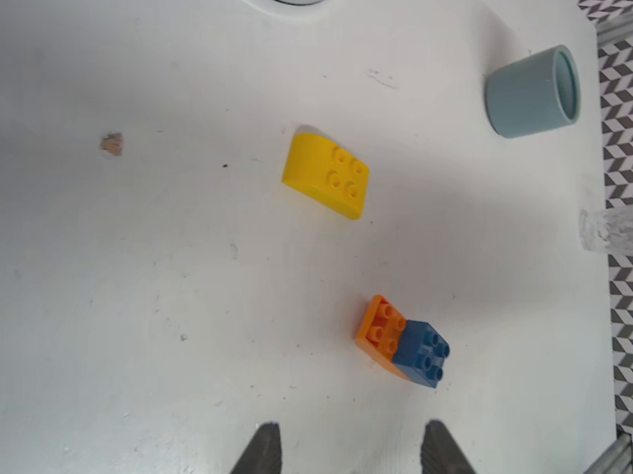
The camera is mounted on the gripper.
1. Is the mounted blue brick at 422,353's pixel column index in the image lower than the curved yellow brick at 327,176's?
no
2. For a person standing opposite the camera and facing it, which side of the mounted blue brick at 422,353 is the curved yellow brick at 327,176 on from their point of view, left or right?
right
3. If y increases upward from the bottom of the image, is the y of the curved yellow brick at 327,176 minus the y of the mounted blue brick at 422,353 positive or negative?
positive
4. After a quarter turn clockwise of the image, which of the orange brick at 377,331 or the curved yellow brick at 327,176 lies closer to the right edge?
the curved yellow brick
